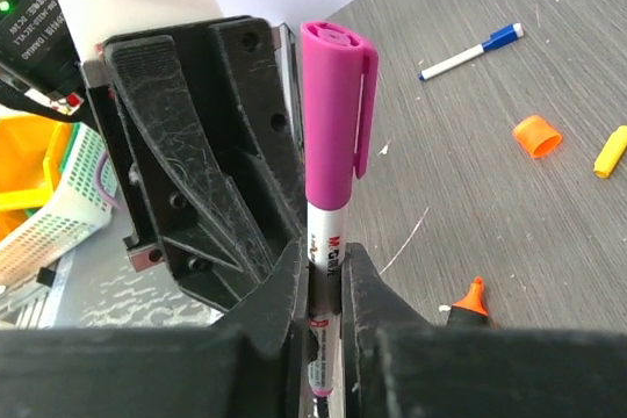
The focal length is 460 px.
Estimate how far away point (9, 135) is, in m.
0.789
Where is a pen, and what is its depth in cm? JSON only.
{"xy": [338, 59], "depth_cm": 8.4}
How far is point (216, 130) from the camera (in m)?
0.176
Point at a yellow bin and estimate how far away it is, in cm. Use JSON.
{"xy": [13, 173], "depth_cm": 77.4}
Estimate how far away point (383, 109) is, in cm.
51.9
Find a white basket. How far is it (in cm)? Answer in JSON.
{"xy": [76, 213], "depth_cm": 70.2}
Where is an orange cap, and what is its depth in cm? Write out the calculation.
Position in the image: (534, 132)
Endpoints: (521, 121), (551, 150)
Size in the image = sqrt((551 - 521)**2 + (150 - 121)**2) = 42 px
Physical size ~ 3.5 cm
Distance from the camera = focal length * physical size / size in the image = 460 * 3.5 / 42 = 38.3 cm
